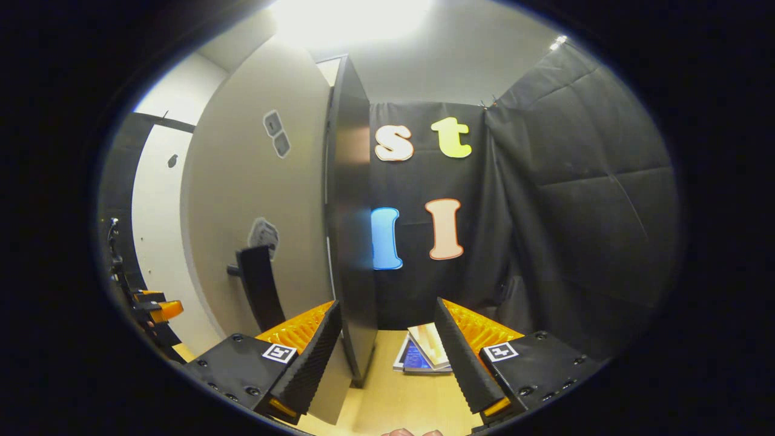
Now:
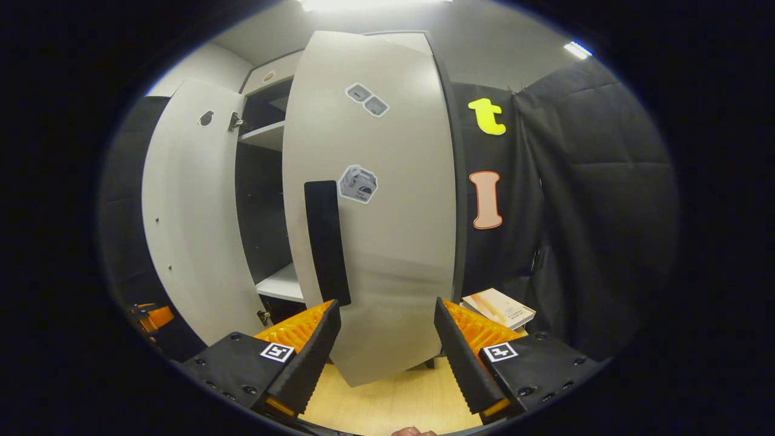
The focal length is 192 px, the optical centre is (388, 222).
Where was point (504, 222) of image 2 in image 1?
[466, 252]
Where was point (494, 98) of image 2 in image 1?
[462, 116]
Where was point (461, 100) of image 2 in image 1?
[424, 121]
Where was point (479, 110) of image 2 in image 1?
[442, 131]
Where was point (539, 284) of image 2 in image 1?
[506, 315]
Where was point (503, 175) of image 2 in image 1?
[465, 202]
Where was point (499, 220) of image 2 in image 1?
[459, 250]
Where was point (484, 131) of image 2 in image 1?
[446, 154]
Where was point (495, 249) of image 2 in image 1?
[458, 280]
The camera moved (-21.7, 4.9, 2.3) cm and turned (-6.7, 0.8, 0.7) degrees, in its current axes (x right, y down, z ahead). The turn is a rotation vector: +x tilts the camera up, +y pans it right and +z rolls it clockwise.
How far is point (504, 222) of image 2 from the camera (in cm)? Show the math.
Match in image 1: (466, 252)
Lens distortion: too large to triangulate
Depth ~ 80.4 cm
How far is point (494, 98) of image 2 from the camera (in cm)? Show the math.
Match in image 1: (462, 116)
Lens distortion: too large to triangulate
Depth ~ 75.5 cm
